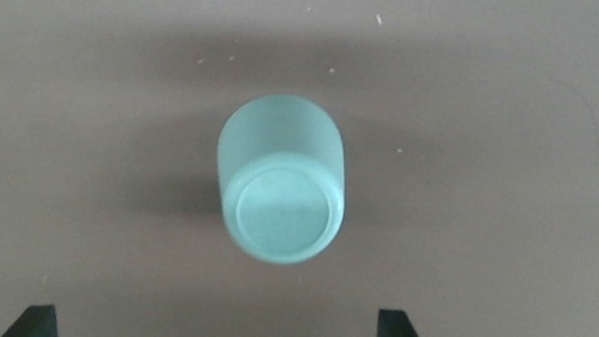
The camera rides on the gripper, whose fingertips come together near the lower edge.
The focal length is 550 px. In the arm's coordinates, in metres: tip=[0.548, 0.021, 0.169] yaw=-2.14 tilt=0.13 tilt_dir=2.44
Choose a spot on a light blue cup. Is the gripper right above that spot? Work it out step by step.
Light blue cup: at (281, 179)
Spot straight below the gripper: (236, 205)
Offset right in the image ≈ 0.020 m
Offset up in the image ≈ 0.013 m
Image right, in the arm's axes = (cos(yaw), sin(yaw)) = (cos(-2.14), sin(-2.14)) = (-0.539, -0.842)
Image up, in the arm's axes = (-sin(yaw), cos(yaw)) = (0.842, -0.539)
Move = offset right × image right + offset up × image up = 0.020 × (-0.539, -0.842) + 0.013 × (0.842, -0.539) = (0.000, -0.024) m
Target = tip + move = (0.548, 0.021) + (0.000, -0.024) = (0.548, -0.003) m
Length of the move = √(0.000² + (-0.024)²) = 0.024 m
Lined up (within 0.02 m)? 0.024 ≥ 0.02, so no
